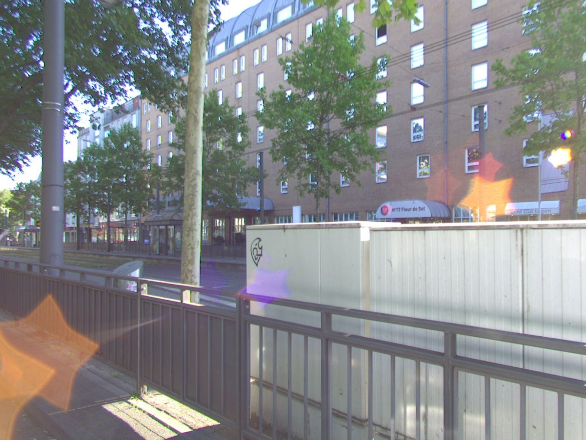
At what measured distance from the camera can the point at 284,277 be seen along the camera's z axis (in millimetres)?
18434

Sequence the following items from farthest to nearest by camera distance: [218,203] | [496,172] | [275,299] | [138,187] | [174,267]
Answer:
1. [138,187]
2. [218,203]
3. [496,172]
4. [174,267]
5. [275,299]

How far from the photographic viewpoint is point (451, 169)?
30.0 metres

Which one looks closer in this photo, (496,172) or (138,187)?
(496,172)

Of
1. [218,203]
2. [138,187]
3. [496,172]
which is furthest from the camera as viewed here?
[138,187]

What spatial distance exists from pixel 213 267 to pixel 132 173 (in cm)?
1956

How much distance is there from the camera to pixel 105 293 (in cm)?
1098

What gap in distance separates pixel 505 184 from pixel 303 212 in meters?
19.0

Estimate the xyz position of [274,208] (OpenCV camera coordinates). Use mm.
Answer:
(-1804, -1108, 44244)

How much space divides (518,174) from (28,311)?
1081 inches

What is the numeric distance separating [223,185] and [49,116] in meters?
24.9

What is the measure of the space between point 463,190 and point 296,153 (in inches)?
576

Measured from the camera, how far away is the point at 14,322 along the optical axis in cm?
682

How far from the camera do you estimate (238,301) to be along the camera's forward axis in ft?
33.1

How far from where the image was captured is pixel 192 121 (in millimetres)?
4287

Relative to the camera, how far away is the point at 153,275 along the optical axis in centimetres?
2008

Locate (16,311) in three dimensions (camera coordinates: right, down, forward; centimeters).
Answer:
(-410, 132, 672)

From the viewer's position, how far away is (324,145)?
803 inches

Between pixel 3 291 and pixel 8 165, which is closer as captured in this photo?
pixel 3 291

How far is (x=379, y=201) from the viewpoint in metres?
34.7

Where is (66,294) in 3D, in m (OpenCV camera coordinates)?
(-2.61, 0.85, 5.19)

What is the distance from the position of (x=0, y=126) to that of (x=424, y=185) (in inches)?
1005

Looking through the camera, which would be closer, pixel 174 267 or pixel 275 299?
pixel 275 299
